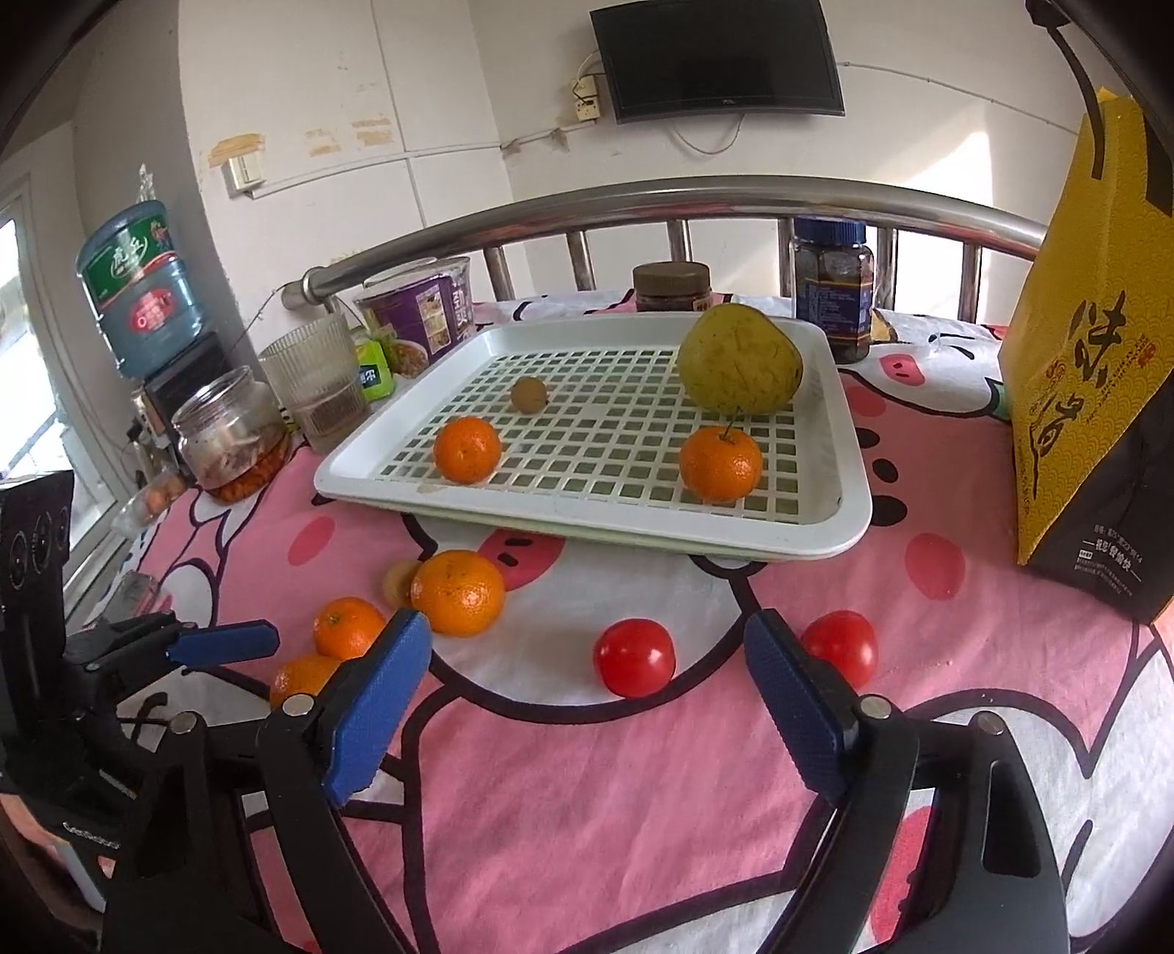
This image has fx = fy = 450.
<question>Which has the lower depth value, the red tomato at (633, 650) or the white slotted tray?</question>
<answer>The red tomato</answer>
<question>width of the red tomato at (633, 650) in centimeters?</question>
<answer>About 2.8 centimeters</answer>
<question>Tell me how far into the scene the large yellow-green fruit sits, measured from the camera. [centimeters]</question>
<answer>About 22.4 centimeters</answer>
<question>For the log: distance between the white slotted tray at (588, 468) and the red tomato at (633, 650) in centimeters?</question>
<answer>About 12.3 centimeters</answer>
